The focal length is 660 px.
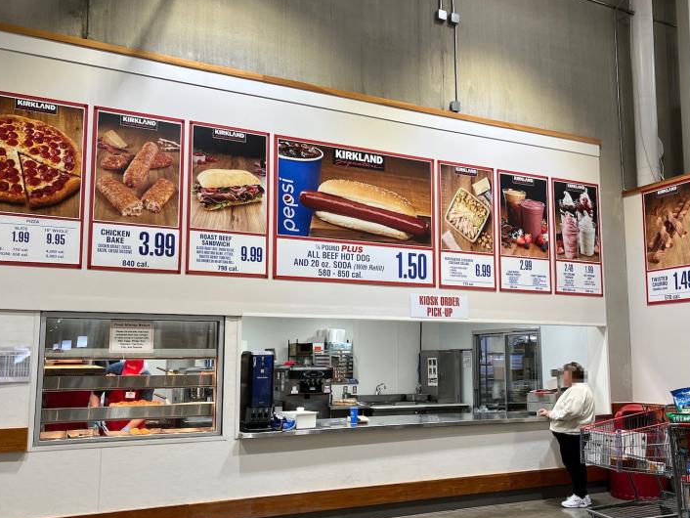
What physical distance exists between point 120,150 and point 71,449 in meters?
2.50

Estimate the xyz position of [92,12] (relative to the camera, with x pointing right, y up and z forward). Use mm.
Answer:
(-2164, 2118, 5917)

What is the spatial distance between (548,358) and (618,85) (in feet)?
12.2

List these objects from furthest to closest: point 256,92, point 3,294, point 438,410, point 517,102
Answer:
point 438,410 → point 517,102 → point 256,92 → point 3,294

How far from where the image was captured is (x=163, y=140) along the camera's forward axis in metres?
6.00

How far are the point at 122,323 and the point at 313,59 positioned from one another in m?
3.19

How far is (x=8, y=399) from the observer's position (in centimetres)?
519

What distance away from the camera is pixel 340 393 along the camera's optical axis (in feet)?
31.0

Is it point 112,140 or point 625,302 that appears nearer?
point 112,140

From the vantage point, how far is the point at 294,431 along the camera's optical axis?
5.99m

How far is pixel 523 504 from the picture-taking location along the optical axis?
6922 mm

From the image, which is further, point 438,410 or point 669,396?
point 438,410

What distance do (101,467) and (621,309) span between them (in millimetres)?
6111

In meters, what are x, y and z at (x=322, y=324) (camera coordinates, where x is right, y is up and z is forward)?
(-0.35, -1.02, 10.21)

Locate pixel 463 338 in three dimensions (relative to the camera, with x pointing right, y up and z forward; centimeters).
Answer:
(190, -128, 1044)

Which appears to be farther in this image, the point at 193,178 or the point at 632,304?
the point at 632,304

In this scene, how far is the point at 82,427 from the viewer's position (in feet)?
18.0

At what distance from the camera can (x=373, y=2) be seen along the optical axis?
7161 millimetres

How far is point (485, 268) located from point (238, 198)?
9.32 feet

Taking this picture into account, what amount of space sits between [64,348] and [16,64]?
231 centimetres

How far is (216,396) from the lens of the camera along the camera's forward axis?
5893 mm

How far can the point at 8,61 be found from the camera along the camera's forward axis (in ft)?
18.1

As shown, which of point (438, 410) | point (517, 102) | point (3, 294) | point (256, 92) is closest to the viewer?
point (3, 294)
